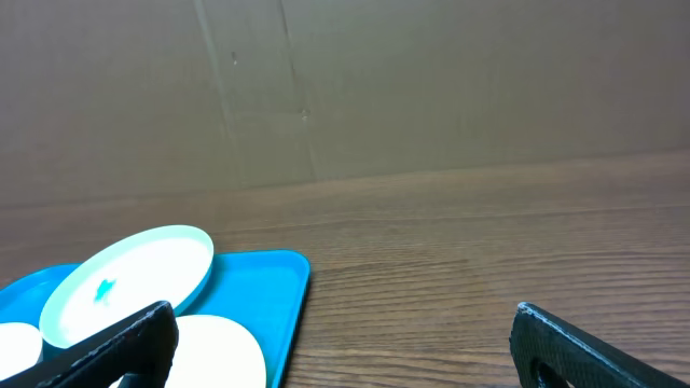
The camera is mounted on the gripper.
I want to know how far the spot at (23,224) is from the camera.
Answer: 69.7 cm
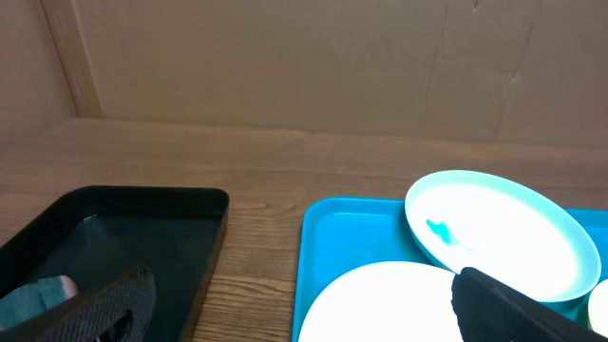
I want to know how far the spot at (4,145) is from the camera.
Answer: 55.3 cm
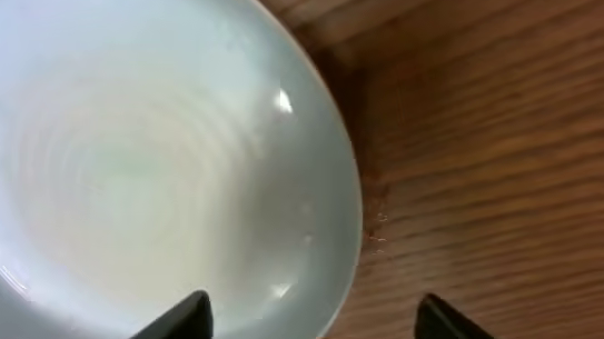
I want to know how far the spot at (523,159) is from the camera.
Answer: 13.9 cm
